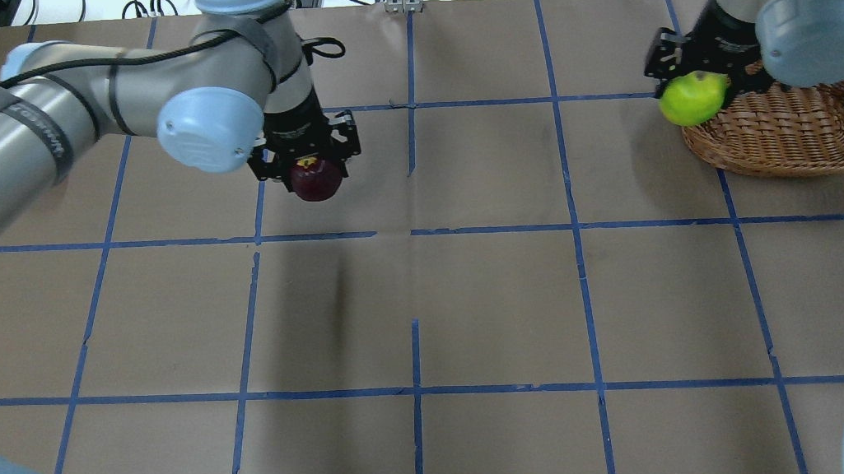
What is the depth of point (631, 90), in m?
0.968
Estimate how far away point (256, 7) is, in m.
0.495
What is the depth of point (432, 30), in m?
1.046
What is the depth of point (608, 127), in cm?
94.4
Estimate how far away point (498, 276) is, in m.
0.845
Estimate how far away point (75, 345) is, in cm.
83.9
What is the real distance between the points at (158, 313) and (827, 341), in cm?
94.5
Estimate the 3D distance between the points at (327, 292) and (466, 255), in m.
0.215
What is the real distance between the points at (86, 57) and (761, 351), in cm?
86.7
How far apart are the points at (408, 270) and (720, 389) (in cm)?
45.1
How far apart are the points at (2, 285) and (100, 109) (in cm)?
57.5
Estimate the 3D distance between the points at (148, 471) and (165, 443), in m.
0.039
